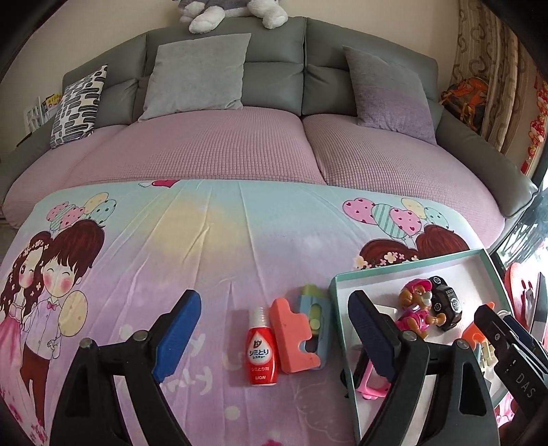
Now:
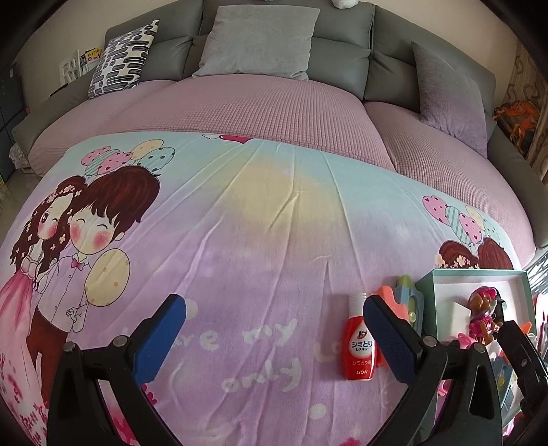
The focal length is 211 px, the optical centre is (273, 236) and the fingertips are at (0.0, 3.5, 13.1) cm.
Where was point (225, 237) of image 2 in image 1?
[150, 273]
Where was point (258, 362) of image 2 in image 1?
[178, 370]
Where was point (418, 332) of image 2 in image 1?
[324, 338]
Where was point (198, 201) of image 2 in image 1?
[131, 245]
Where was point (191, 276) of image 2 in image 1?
[127, 306]
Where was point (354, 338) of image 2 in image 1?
[250, 347]
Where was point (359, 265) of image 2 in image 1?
[262, 281]
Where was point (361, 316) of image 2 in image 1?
[258, 328]
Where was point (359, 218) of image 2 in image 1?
[263, 237]
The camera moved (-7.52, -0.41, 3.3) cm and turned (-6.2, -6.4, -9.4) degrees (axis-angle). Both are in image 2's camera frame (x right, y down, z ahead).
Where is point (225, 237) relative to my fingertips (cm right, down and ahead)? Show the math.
Same point in image 1: (150, 273)
Lens distortion: too large to triangulate
Estimated depth ≈ 19.5 cm
Right of the camera = (x - centre x) · depth / focal length = (225 - 273) · 19.5 / 211 = -4.4 cm
Down from the camera = (y - centre y) · depth / focal length = (237 - 236) · 19.5 / 211 = 0.1 cm
From the fingertips = (right, down, depth) - fingertips = (-4.4, 0.1, 19.5) - (0.0, 3.5, 13.1) = (-4.4, -3.4, 6.4) cm
If I closed now, would that point be between the fingertips? no
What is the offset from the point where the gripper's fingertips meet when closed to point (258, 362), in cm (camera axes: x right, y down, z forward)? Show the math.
Same point in image 1: (178, 370)
Lens distortion: too large to triangulate
Estimated depth ≈ 13.7 cm
Right of the camera ≈ -1.1 cm
Down from the camera ≈ 9.4 cm
From the fingertips = (right, down, depth) - fingertips = (-1.1, 9.4, 13.7) - (0.0, 3.5, 13.1) = (-1.1, 5.9, 0.6) cm
If I closed now, would that point be between the fingertips? no
